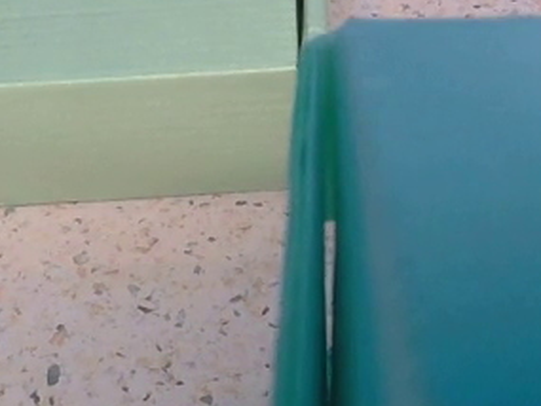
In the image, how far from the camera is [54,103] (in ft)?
0.61

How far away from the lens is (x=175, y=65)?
18.3cm

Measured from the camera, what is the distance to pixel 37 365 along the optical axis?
0.589 feet

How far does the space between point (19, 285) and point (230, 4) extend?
90 millimetres

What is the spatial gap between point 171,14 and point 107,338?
83mm

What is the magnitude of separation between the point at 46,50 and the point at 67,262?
0.176 feet

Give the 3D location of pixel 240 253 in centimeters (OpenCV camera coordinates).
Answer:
(-0.8, 1.3, 19.5)

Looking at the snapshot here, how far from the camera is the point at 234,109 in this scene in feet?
0.61

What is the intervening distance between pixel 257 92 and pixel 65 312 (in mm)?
73

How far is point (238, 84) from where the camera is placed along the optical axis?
0.18 meters

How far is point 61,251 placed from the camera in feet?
0.66

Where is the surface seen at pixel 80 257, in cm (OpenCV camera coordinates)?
(-5.0, 1.5, 19.9)

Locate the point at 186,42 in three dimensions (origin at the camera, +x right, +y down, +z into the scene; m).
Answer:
(-0.020, -0.039, 0.187)

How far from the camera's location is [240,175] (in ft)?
0.67

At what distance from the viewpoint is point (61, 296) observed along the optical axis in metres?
0.19

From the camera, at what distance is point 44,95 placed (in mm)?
184
